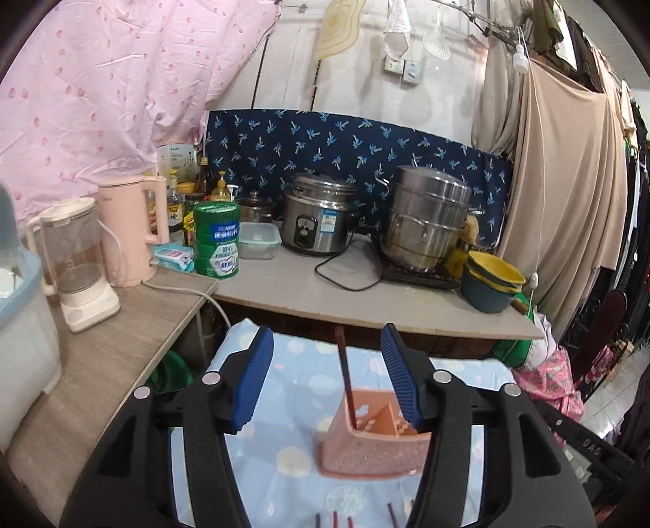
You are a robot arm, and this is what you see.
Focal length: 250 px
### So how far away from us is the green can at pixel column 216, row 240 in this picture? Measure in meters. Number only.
0.57

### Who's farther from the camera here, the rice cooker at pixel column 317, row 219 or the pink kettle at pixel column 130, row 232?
rice cooker

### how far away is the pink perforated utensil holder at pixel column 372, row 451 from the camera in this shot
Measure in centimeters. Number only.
21

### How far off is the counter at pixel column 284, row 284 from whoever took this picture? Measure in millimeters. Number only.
660

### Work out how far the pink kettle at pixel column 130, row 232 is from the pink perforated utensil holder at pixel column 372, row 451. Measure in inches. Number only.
23

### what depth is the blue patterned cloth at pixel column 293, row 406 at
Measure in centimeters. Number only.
35

